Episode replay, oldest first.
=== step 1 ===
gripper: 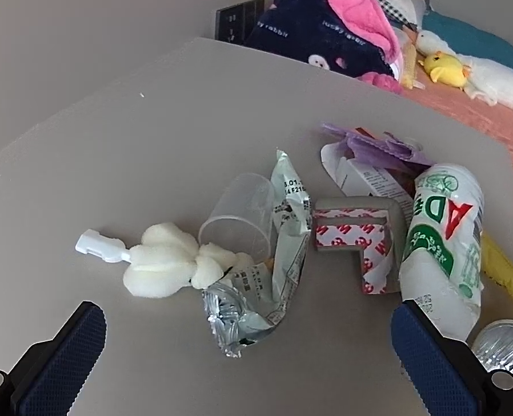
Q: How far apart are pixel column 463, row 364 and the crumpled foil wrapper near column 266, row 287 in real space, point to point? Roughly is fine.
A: Roughly 12 cm.
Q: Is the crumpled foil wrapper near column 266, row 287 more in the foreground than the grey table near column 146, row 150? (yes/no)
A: Yes.
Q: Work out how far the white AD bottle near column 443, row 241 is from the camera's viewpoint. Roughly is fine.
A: Its depth is about 17 cm.
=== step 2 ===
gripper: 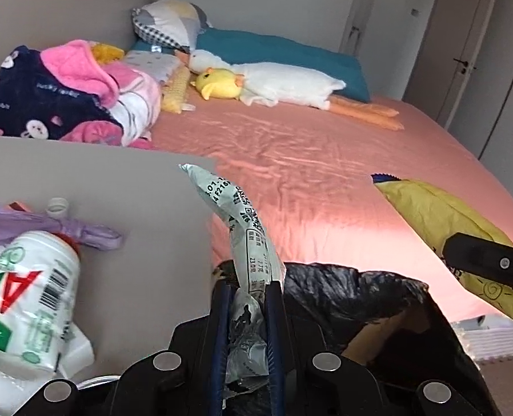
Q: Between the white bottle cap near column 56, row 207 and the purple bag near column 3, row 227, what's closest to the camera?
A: Going with the purple bag.
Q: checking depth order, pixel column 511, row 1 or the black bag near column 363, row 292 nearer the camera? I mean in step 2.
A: The black bag near column 363, row 292 is closer to the camera.
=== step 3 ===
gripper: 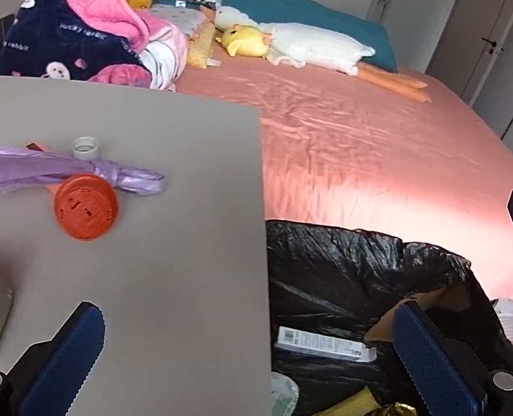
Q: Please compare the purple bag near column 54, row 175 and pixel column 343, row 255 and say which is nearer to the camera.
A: The purple bag near column 54, row 175 is nearer.
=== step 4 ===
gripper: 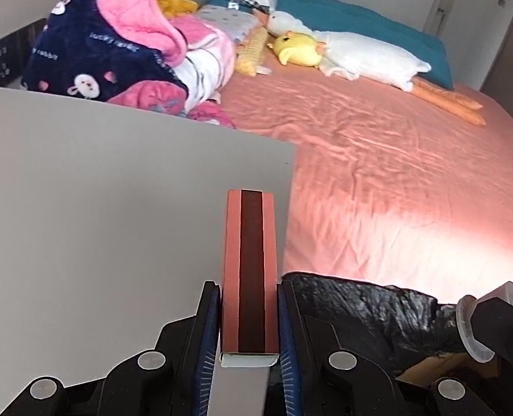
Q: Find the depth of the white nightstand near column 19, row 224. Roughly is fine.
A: Roughly 24 cm from the viewpoint.
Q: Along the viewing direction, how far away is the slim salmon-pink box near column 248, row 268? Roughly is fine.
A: 12 cm or so.
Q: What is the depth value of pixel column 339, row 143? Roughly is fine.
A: Maybe 98 cm.
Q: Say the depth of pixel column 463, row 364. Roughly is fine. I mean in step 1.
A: The camera is 7 cm from pixel column 463, row 364.
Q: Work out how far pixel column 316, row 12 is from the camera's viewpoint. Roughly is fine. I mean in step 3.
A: Pixel column 316, row 12 sits about 171 cm away.
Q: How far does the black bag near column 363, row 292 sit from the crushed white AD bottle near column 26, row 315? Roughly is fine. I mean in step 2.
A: That's roughly 43 cm.
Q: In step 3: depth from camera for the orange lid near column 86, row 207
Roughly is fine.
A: Close to 20 cm.
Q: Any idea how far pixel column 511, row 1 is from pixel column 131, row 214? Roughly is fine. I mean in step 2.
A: Straight line: 301 cm.
